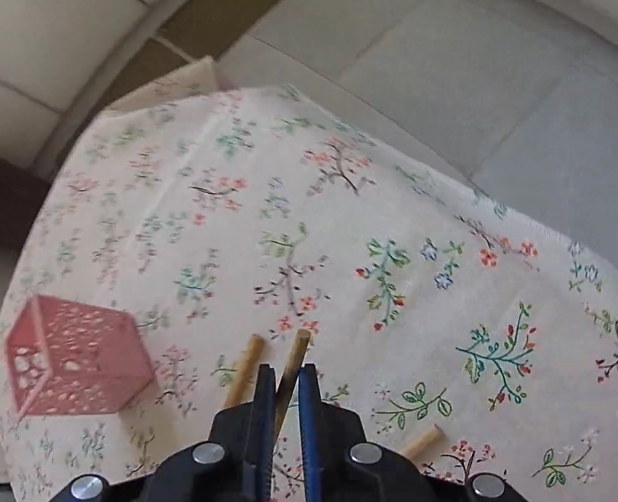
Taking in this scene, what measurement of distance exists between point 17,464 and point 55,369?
32.9cm

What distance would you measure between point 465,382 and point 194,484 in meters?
0.156

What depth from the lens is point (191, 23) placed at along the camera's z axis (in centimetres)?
88.3

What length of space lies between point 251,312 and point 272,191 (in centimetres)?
8.3

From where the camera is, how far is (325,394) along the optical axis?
0.692 ft

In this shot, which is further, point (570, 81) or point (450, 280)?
point (570, 81)

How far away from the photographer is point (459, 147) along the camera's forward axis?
485 mm

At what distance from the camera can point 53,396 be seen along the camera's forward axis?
8.16 inches

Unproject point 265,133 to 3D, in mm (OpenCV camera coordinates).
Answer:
(-32, -89, 287)

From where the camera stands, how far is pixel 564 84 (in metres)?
0.434

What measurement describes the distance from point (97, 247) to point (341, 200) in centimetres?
25.4

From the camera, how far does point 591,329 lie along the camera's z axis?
0.158m

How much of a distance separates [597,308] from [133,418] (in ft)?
1.090

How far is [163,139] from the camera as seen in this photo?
13.84 inches

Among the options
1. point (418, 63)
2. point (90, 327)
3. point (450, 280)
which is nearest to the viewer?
point (450, 280)

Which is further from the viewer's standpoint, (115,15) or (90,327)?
(115,15)

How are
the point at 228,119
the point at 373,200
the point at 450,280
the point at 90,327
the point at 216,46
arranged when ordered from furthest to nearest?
the point at 216,46, the point at 228,119, the point at 90,327, the point at 373,200, the point at 450,280

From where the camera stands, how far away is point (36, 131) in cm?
89.9

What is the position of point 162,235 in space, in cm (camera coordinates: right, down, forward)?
(-12.0, -1.4, 30.8)

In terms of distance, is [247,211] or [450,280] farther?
[247,211]

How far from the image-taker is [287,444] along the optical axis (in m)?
0.212

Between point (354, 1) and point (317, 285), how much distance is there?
659 millimetres

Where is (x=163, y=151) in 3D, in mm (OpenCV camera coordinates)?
(-136, -97, 346)
